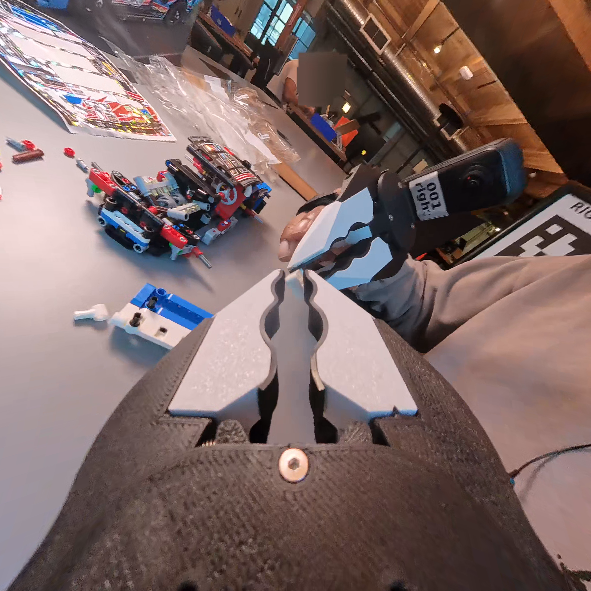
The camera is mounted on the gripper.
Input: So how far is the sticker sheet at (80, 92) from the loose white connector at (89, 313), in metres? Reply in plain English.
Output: Between the sticker sheet at (80, 92) and the loose white connector at (89, 313), the distance is 0.294 metres.
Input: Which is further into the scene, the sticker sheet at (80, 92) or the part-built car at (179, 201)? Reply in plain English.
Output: Comparing the sticker sheet at (80, 92) with the part-built car at (179, 201), the object at greater depth is the sticker sheet.
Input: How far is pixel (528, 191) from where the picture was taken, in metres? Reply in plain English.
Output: Pixel (528, 191) lies at roughly 4.944 metres from the camera.
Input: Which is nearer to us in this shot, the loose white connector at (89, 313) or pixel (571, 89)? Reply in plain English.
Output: Of the loose white connector at (89, 313) and pixel (571, 89), the camera is closer to the loose white connector at (89, 313).
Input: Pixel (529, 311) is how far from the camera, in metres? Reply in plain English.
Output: The camera is separated from pixel (529, 311) by 0.280 metres.
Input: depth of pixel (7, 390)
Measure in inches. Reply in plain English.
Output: The range from the camera to pixel (7, 390) is 4.5 inches.
